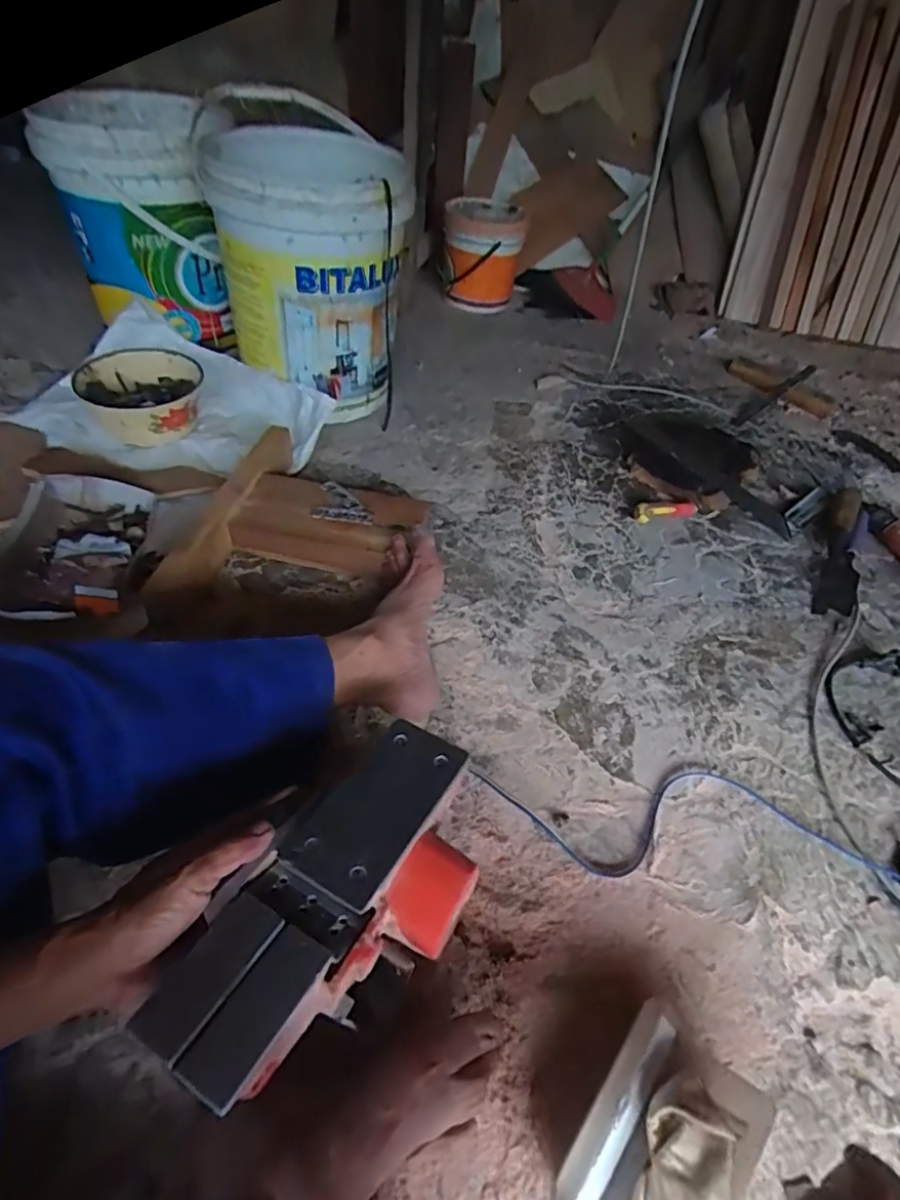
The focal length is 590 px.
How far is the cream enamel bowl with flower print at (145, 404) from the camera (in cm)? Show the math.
Edge pixels: (71, 381), (203, 381)
True size ≈ 21.1 cm
Size in the image = 203 - 71 = 132 px
Depth = focal length × true size / size in the image = 590 × 21.1 / 132 = 94.3 cm
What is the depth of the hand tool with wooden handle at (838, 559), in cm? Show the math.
Edge pixels: (845, 487), (833, 612)
True size ≈ 19.9 cm
Size in the image = √((845 - 833)² + (612 - 487)²) = 126 px
Depth = focal length × true size / size in the image = 590 × 19.9 / 126 = 93.2 cm
